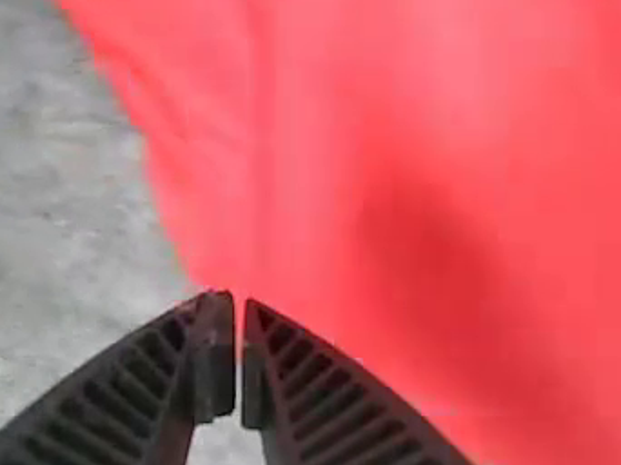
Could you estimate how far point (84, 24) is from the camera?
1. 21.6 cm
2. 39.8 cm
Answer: 1
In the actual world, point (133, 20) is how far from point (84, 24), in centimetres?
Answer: 1.7 cm
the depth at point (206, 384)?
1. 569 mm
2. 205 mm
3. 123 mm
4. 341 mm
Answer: 3
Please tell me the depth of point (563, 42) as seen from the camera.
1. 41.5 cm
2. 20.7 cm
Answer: 2
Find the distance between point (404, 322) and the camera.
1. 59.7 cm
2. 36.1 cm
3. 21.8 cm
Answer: 3
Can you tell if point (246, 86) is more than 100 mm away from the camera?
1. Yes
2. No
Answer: 1
